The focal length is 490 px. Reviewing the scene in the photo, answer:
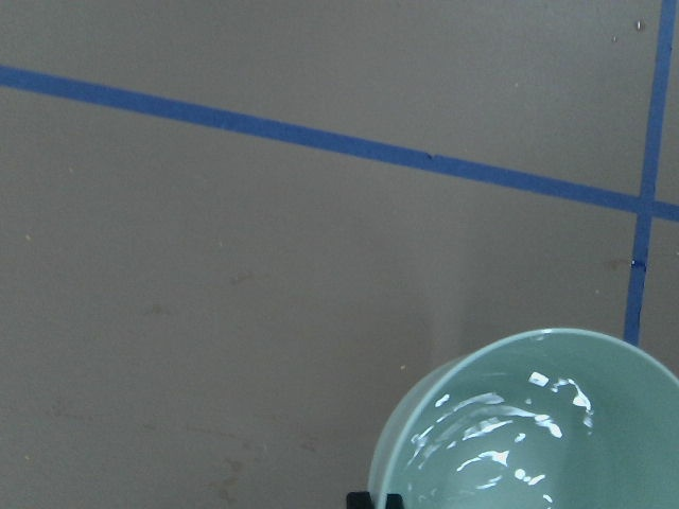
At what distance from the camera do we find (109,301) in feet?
0.735

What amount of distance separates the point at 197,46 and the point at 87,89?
54 mm

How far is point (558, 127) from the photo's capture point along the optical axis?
0.268 metres

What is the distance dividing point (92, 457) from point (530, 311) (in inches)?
8.89

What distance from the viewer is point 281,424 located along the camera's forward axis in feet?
0.778

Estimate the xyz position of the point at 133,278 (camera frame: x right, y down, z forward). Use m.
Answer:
(-0.095, 0.010, 0.226)

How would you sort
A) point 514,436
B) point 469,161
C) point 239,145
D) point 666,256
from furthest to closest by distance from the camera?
point 666,256 > point 469,161 > point 239,145 > point 514,436

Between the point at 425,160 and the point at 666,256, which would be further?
the point at 666,256

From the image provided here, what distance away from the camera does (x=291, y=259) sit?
240 mm

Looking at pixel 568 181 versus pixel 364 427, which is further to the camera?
pixel 568 181

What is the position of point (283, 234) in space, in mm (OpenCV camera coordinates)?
(-27, -11, 239)

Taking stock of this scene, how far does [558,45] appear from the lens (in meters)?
0.270

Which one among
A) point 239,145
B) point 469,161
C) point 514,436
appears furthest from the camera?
point 469,161

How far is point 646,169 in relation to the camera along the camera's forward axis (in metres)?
0.278

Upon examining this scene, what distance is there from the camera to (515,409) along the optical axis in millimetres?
214

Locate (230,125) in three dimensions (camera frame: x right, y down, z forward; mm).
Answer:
(-52, -63, 236)

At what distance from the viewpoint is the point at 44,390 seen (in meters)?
0.218

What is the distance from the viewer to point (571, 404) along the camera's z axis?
20.7 cm

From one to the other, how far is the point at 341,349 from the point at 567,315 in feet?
0.411

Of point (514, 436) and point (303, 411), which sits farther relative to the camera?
point (303, 411)

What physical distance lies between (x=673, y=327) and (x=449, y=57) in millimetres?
197

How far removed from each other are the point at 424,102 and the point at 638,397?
6.49 inches

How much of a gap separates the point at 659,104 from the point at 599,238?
8.7 centimetres
